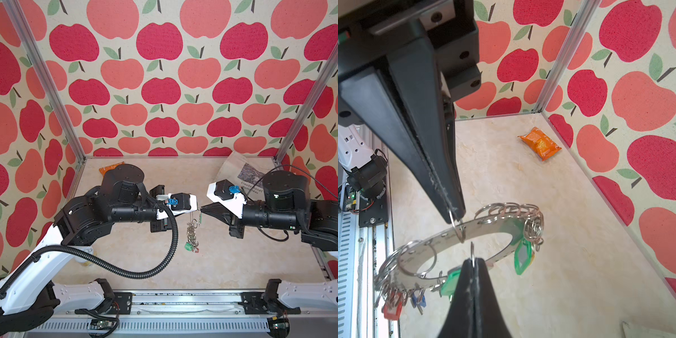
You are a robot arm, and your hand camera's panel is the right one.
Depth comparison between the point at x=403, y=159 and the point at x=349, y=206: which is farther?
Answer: point at x=349, y=206
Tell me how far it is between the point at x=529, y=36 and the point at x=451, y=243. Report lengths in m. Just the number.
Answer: 0.771
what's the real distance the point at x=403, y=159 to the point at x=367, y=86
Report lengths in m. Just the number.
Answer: 0.034
